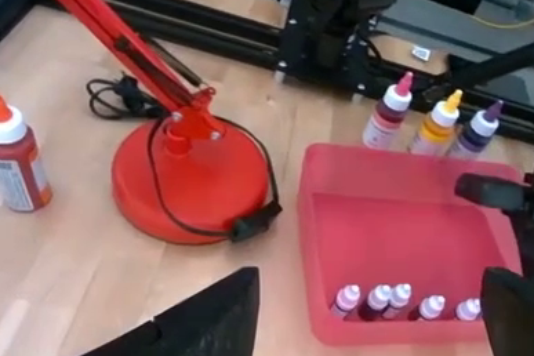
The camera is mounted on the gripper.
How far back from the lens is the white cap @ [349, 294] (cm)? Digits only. 37.7
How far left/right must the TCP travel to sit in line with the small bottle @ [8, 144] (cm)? left 24.2
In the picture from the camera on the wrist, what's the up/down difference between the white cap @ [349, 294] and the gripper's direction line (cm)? down 14.5
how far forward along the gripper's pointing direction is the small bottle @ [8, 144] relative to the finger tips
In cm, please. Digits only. 22.2
